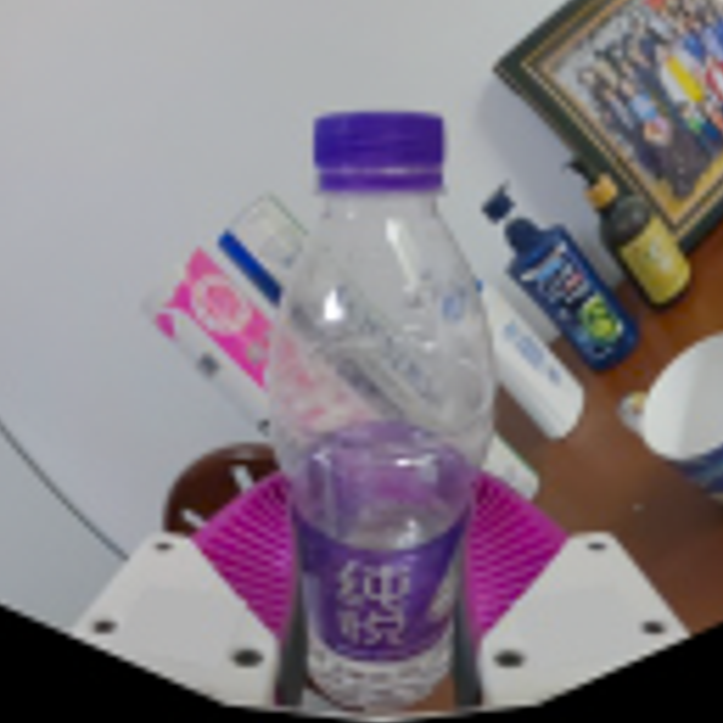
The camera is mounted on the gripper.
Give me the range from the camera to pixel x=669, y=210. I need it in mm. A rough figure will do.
about 502 mm
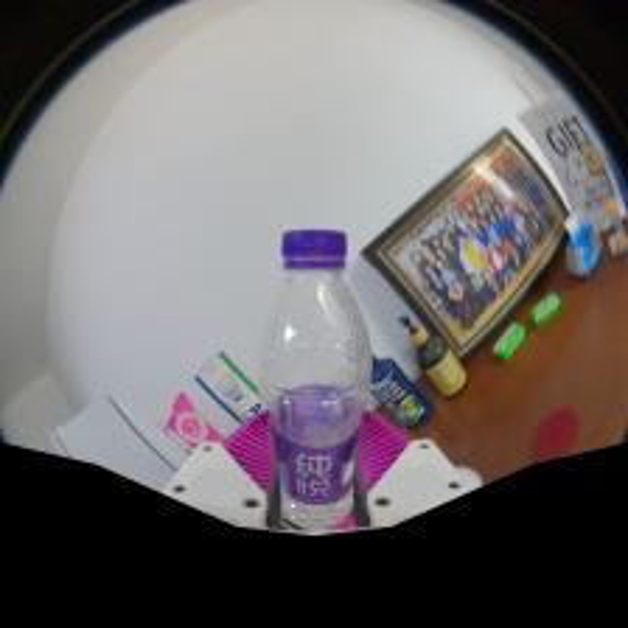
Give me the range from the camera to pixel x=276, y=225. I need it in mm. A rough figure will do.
about 553 mm
